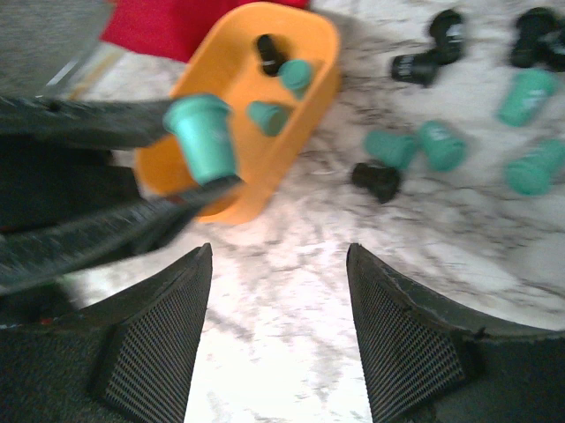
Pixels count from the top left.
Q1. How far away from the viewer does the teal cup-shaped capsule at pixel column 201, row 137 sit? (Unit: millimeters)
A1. About 177mm.

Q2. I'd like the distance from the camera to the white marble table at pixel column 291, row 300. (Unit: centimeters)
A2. Around 34.6cm.

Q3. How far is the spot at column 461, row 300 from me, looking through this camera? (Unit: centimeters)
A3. I'd say 29.2cm.

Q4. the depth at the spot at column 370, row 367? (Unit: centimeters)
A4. The spot at column 370, row 367 sits about 10.9cm away.

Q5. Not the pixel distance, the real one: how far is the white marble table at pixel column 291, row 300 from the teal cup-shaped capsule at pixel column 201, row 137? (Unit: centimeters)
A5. Somewhere around 21.6cm.

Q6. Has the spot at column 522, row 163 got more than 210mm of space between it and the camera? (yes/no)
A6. Yes.

